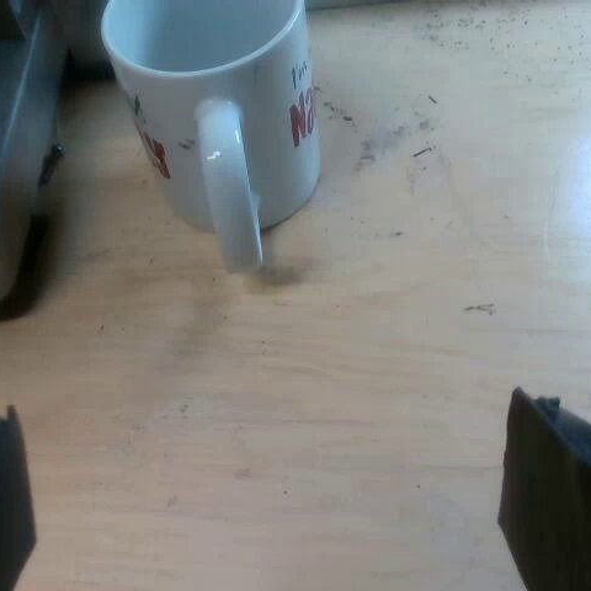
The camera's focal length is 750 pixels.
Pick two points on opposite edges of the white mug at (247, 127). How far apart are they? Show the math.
Physical size: about 7.8 cm
Opposite edges: (142, 138), (316, 120)
Size in pixels = sqrt((316 - 142)^2 + (138 - 120)^2) = 175 px
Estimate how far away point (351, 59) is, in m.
0.418
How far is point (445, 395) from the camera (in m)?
0.300
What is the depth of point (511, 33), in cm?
41.0
